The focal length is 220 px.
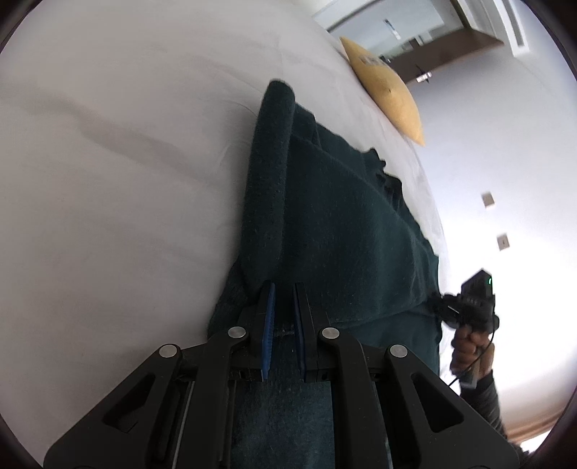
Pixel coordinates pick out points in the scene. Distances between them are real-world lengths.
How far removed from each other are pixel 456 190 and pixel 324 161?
6.708 feet

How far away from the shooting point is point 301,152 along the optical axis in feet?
0.53

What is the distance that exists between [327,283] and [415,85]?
3.03 m

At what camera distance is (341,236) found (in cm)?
15.8

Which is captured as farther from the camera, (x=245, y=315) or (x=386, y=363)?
(x=245, y=315)

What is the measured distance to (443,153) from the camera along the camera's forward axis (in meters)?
1.61

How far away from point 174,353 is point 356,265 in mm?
137

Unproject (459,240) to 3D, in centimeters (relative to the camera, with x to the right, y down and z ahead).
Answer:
(148.2, 2.9, 142.4)

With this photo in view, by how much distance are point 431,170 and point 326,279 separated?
7.182ft

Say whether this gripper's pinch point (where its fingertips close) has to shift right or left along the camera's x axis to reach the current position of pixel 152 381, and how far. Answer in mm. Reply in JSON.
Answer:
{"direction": "left", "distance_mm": 40}

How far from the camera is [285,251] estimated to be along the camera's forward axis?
12.9 centimetres

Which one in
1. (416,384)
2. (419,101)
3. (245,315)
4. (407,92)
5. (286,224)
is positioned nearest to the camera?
(416,384)

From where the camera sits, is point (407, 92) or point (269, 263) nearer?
point (269, 263)

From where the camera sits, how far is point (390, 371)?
57 millimetres

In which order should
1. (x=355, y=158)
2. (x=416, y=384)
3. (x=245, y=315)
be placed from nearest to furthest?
(x=416, y=384), (x=245, y=315), (x=355, y=158)

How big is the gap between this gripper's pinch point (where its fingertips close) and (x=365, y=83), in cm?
85.0

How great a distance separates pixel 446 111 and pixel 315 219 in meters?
2.62

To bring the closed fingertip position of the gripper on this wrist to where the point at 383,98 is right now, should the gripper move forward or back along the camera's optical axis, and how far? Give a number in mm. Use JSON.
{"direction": "forward", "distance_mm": 513}

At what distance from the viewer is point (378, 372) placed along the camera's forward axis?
0.06 m

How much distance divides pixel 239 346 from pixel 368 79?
0.89 meters

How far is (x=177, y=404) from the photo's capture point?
49 mm

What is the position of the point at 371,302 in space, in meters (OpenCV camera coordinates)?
(0.074, 0.053, 0.166)

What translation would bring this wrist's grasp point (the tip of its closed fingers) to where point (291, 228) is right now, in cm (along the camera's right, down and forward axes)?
(0.7, -4.0, 0.6)

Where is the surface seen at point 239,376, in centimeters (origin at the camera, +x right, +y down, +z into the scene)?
(-1.4, 4.6, 6.3)

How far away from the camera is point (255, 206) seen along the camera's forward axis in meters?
0.12

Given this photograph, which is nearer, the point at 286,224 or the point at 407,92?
the point at 286,224

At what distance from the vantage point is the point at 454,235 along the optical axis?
4.787 feet
